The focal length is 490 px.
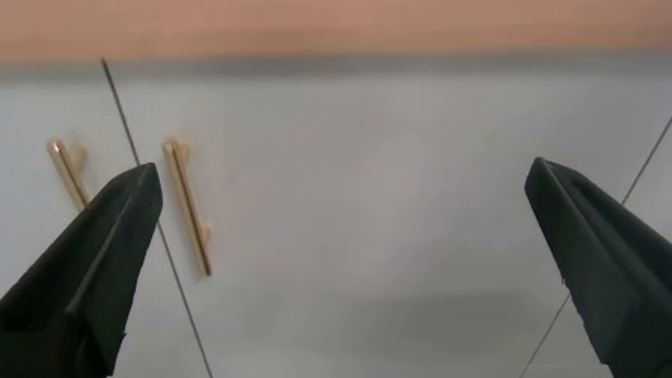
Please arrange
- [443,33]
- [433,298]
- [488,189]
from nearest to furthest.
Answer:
[443,33] < [488,189] < [433,298]

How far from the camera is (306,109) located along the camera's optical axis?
30.8cm

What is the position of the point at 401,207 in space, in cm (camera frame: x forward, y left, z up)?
(38.7, -5.0, -1.4)

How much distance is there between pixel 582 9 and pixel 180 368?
54.7cm

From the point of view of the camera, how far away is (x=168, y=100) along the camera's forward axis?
296 millimetres

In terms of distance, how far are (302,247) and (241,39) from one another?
0.648 feet

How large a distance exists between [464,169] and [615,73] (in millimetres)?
109

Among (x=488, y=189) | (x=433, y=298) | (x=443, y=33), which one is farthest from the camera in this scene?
(x=433, y=298)

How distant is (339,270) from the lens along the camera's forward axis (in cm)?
44.5

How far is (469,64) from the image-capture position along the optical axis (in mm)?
293

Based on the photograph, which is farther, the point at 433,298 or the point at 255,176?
the point at 433,298

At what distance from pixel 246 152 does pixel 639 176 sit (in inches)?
11.58

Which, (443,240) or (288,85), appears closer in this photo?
(288,85)

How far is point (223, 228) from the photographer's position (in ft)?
1.284

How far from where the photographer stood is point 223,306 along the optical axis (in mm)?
480

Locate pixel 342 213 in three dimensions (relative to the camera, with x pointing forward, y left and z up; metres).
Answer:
(0.387, -0.004, -0.019)

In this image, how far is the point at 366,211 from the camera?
38.7 cm

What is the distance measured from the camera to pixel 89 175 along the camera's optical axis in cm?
33.9

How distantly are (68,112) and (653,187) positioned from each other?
0.427 metres

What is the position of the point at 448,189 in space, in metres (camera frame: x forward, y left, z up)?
(0.374, -0.083, 0.000)

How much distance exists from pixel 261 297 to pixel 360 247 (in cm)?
11.9

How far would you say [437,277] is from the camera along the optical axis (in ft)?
1.531
